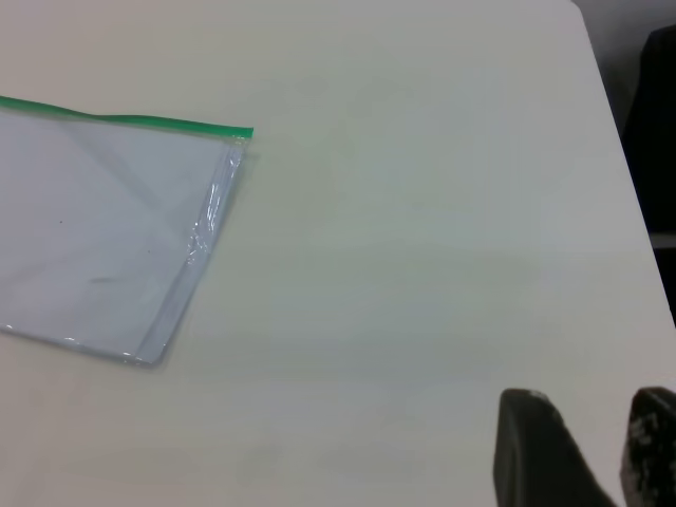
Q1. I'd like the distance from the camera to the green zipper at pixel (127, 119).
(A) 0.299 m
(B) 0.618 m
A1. B

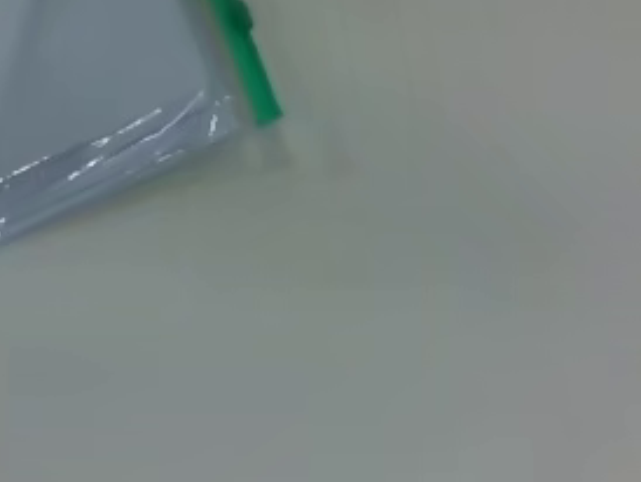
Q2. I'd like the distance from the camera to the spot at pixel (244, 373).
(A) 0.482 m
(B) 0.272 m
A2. A

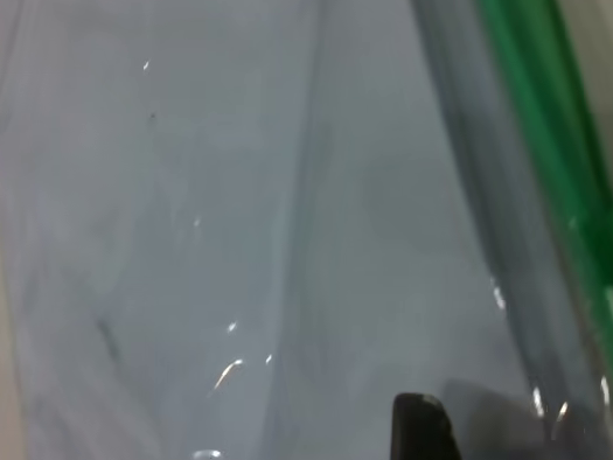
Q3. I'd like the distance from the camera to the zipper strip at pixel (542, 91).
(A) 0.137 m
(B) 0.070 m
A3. A

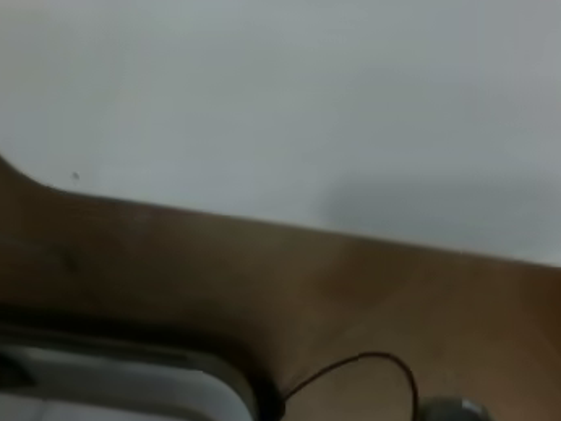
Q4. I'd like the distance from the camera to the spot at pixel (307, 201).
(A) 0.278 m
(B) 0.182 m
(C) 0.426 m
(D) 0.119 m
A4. C

